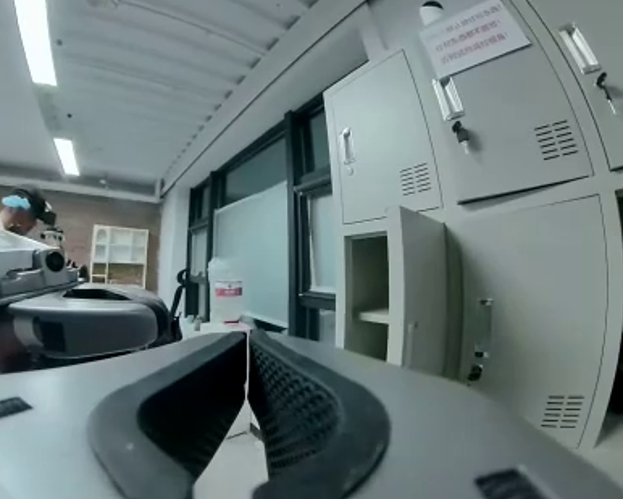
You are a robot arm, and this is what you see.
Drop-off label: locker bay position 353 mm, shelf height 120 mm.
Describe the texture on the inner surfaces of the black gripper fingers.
A grid of small raised bumps
Please report the distance between the lens and the door seen at (x=425, y=285). In cm, please. No need to be exact. Leave out the unit.
36
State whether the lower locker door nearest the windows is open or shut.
Open
Which is the more distant of the spot at (x=118, y=348) and the spot at (x=210, y=247)?
spot at (x=210, y=247)
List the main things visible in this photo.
There are pale grey lockers, windows, ceiling lights, a white shelf unit, a plastic container with a label, a person and robotic equipment.
how far away is the spot at (x=134, y=213) from the camera in this shot
In cm, please. No need to be exact. Leave out the unit.
360
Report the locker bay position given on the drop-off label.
The locker bay position is 353 mm.
Find the real distance, not the image one, between the spot at (x=91, y=144) and the door seen at (x=425, y=285). In cm, please. No need to be exact. Leave out the unit.
384
